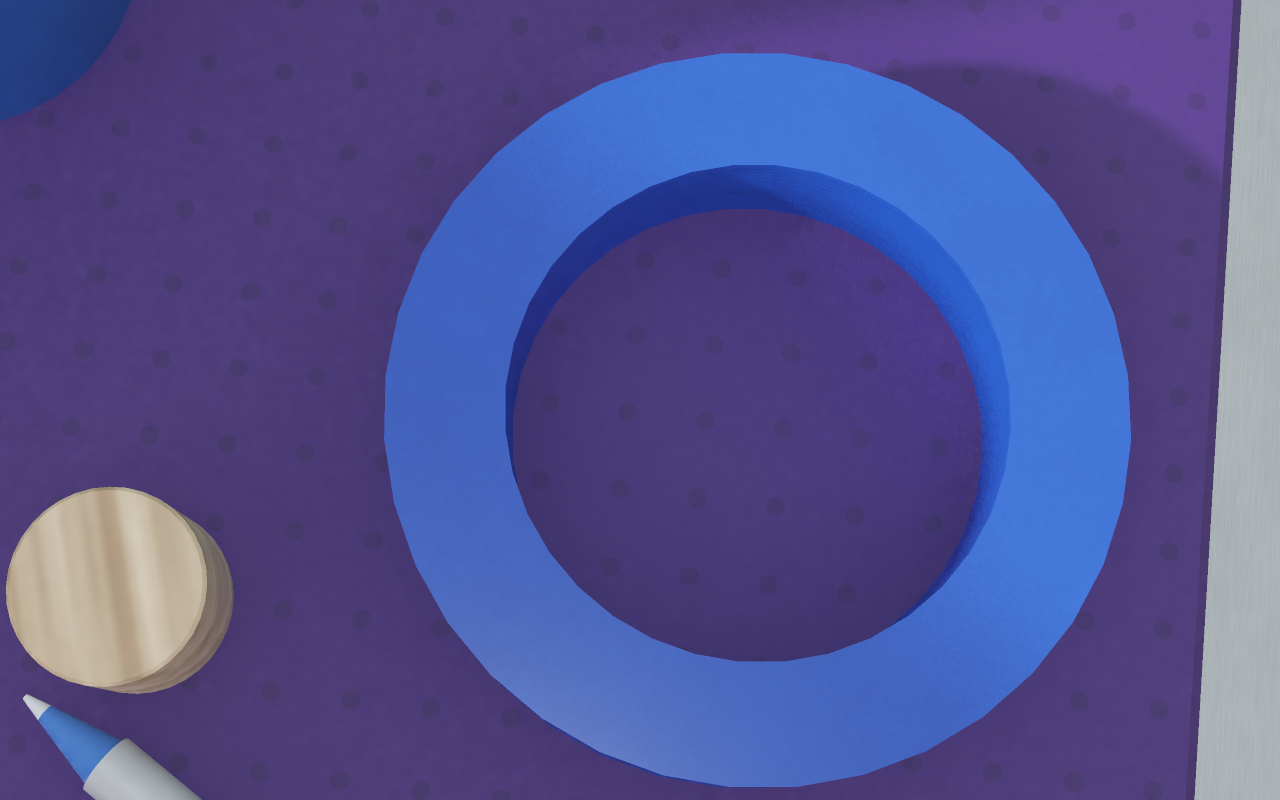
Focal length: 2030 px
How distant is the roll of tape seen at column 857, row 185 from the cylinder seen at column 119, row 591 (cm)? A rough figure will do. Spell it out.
Thirteen centimetres
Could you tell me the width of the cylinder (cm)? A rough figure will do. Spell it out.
Three centimetres
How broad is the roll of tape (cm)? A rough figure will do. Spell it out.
Eleven centimetres
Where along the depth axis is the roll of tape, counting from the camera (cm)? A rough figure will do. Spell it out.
Thirty-one centimetres
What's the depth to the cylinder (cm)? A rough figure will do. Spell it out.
Thirty centimetres
